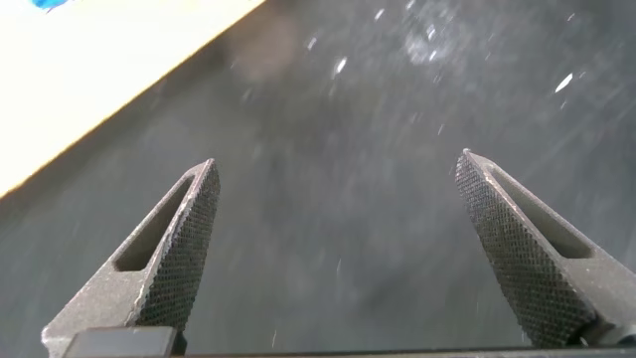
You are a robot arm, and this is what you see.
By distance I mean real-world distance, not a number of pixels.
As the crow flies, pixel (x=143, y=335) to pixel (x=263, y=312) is 9.3 inches.
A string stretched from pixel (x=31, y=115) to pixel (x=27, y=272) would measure 5.3 inches.
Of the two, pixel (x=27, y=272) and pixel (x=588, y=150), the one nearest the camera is pixel (x=27, y=272).
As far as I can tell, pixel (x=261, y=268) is 11.1 inches from the camera.
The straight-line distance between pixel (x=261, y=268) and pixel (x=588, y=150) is 13.5 inches.
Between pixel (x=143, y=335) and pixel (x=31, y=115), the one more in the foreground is pixel (x=143, y=335).
